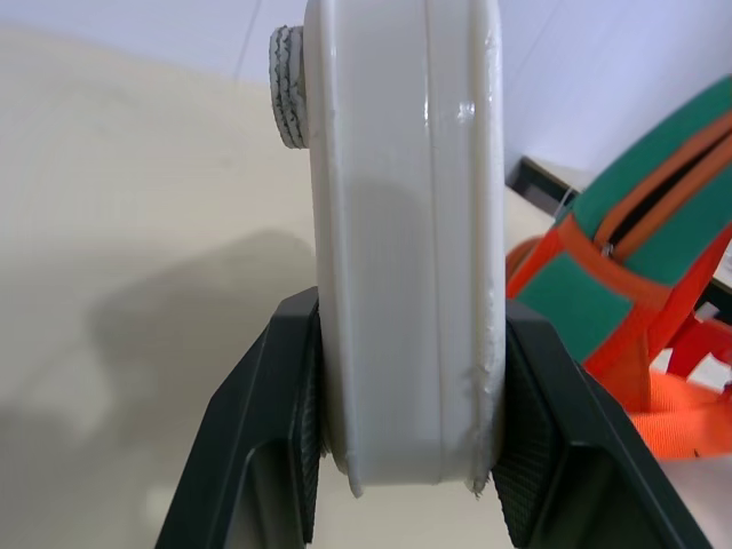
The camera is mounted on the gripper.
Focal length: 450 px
[request] Estimate the distance between the camera and point (398, 311).
[reply] It's 6.6 centimeters away.
[request] From this vantage point, how far off is point (398, 387)?
[reply] Its depth is about 6.8 centimeters.
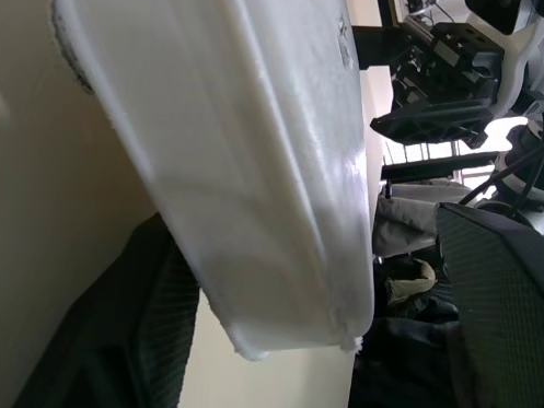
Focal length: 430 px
[request] Estimate the distance between the camera and point (397, 30).
[reply] It's 27.3 centimeters away.
[request] From this vantage point, how far off is point (185, 205)?
[reply] Its depth is about 6.6 centimeters.
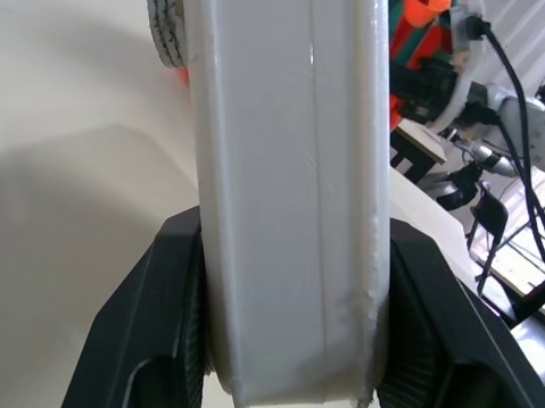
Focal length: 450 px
[request] Estimate the distance between the camera and point (241, 136).
[reply] It's 6.4 centimeters away.
[request] From this vantage point, how far off is point (121, 298)?
[reply] Its depth is about 6.3 centimeters.
